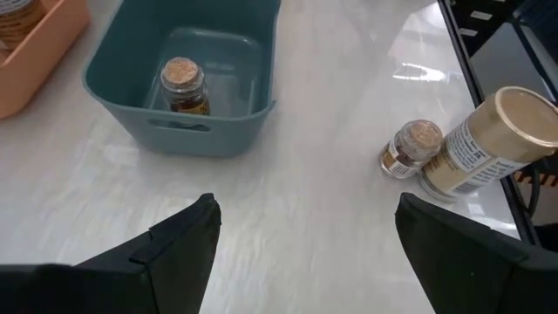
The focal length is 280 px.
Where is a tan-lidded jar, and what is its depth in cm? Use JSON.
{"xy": [506, 135], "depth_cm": 20.6}
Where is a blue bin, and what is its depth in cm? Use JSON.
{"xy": [218, 31], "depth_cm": 35.0}
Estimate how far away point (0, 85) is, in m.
0.230
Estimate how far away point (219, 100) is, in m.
0.307
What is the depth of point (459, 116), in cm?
36.2
